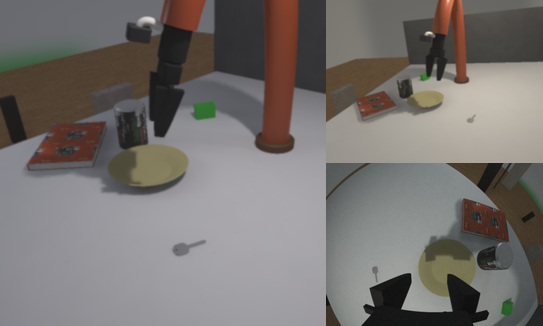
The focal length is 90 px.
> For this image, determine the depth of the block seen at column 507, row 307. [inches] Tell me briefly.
That's 8.3 in.
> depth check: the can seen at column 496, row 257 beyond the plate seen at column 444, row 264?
nope
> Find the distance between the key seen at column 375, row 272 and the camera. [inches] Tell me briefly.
Approximately 10.2 in.
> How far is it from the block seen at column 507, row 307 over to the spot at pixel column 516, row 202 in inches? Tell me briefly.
Straight line: 100.5 in.
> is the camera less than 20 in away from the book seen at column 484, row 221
yep
